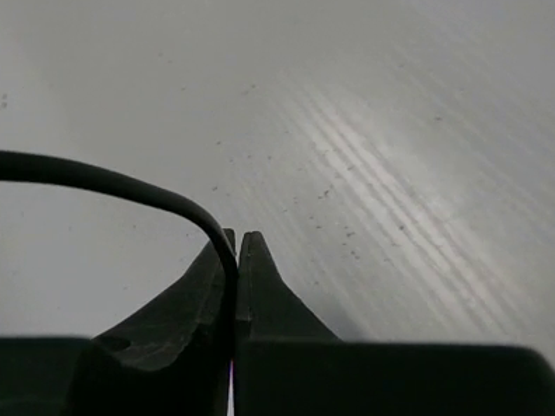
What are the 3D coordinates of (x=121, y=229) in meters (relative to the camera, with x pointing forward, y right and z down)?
(0.226, -0.065, 0.009)

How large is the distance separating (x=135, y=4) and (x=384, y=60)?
0.13m

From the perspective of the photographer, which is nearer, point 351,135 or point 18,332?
point 351,135

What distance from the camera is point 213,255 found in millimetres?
122

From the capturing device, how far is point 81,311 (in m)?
0.22

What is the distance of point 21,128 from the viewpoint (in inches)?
10.48

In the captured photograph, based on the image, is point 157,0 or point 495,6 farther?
point 157,0

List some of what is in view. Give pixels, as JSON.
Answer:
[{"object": "thin black cable", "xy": [10, 167]}]

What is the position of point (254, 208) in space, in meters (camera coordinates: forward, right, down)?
(0.205, -0.009, 0.000)

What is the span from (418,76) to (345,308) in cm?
8.5

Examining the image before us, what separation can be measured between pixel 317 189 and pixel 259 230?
2.6 cm

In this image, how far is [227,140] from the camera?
218 millimetres

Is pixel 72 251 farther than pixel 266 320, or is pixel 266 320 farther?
pixel 72 251

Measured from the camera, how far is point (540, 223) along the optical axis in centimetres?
16.7

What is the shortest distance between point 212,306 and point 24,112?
0.22 metres

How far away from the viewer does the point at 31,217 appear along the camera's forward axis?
247 millimetres

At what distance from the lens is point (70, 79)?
0.26 metres

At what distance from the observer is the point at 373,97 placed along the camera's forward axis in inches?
7.83
